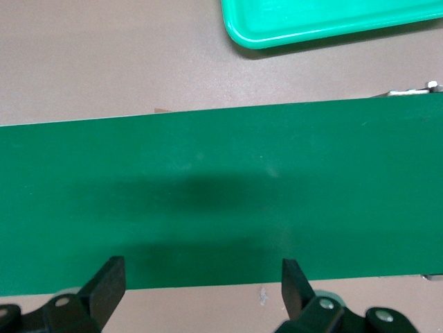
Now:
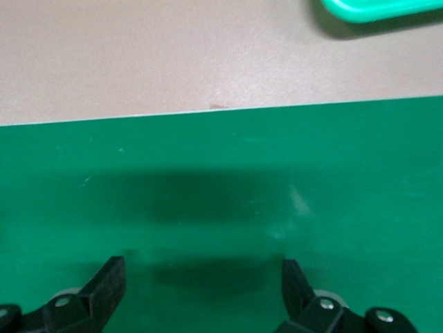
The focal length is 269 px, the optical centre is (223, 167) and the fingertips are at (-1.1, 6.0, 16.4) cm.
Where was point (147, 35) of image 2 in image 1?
[106, 55]
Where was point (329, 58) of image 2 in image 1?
[242, 73]
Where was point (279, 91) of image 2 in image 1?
[206, 98]
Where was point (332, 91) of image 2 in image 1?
[245, 98]
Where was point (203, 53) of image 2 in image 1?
[148, 69]
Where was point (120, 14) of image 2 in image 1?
[84, 40]
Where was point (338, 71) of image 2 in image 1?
[249, 83]
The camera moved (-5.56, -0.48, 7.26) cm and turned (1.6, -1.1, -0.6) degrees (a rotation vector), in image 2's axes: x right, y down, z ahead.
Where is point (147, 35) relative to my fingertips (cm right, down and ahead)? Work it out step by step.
In image 1: (106, 55)
Lens distortion: small
With the camera's turn undone = (106, 55) rotated by (-1.6, 1.1, 0.6) degrees = (114, 63)
Disparity in x = 114 - 147 = -33 px
Pixels from centre = 114 - 223 = -109 px
Depth = (focal length * move right - pixels from centre * move ahead) / disparity = (269 * (-5.56) - (-109) * 7.26) / (-33) = (-1495.64 - (-791.34)) / (-33) = -704.3 / (-33) = 21.3 cm
Right of the camera: about -6.0 cm
Down from the camera: about -10.6 cm
Offset = (right, down, depth) - fingertips = (-6.0, -10.6, 21.3) - (-1.1, 6.0, 16.4) = (-4.9, -16.6, 4.9) cm
If I closed now, would that point be between the fingertips? no
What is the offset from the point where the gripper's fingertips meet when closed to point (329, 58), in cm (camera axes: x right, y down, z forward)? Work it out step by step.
In image 1: (242, 73)
Lens distortion: small
With the camera's turn undone = (242, 73) rotated by (-1.6, 1.1, 0.6) degrees = (248, 81)
Disparity in x = 248 - 329 = -81 px
Pixels from centre = 248 - 223 = 25 px
Depth = (focal length * move right - pixels from centre * move ahead) / disparity = (269 * (-5.56) - 25 * 7.26) / (-81) = (-1495.64 - 181.5) / (-81) = -1677.14 / (-81) = 20.7 cm
Right of the camera = (x - centre x) * depth / focal length = (329 - 223) * 20.7 / 269 = 8.2 cm
Down from the camera = (y - centre y) * depth / focal length = (58 - 167) * 20.7 / 269 = -8.4 cm
Offset = (right, down, depth) - fingertips = (8.2, -8.4, 20.7) - (-1.1, 6.0, 16.4) = (9.3, -14.4, 4.3) cm
If I closed now, would that point be between the fingertips? no
